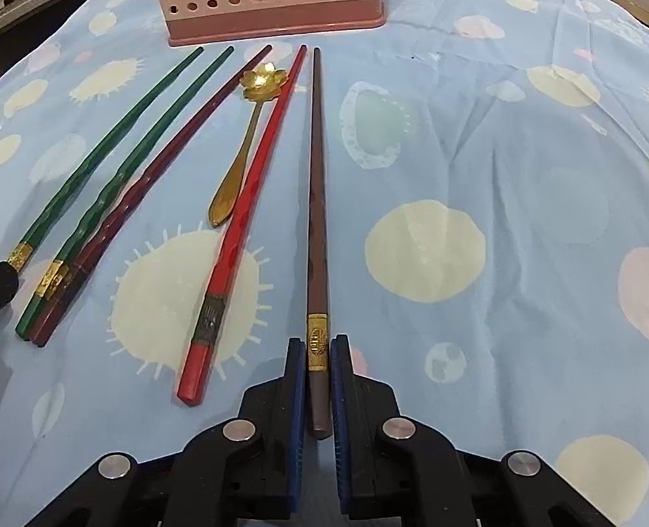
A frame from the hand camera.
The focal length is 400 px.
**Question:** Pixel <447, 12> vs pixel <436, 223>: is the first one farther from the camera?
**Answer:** yep

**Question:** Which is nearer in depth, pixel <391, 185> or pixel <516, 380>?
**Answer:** pixel <516, 380>

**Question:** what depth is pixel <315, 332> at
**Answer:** 0.131 m

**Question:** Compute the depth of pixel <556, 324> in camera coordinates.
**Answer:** 0.128 m

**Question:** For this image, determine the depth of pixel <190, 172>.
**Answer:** 0.190 m

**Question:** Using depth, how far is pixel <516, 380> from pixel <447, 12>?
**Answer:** 0.297 m

